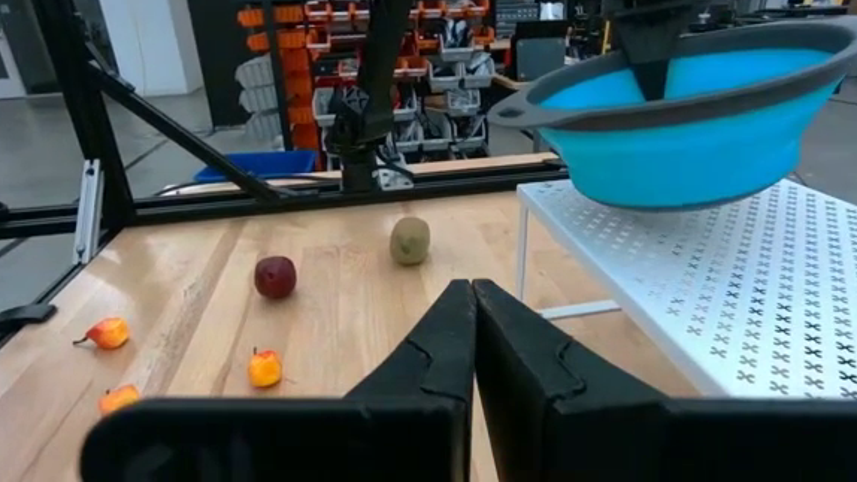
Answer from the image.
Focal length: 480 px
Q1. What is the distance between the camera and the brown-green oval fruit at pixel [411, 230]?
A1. 56.7 cm.

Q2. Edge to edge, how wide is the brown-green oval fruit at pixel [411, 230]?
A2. 4.6 cm.

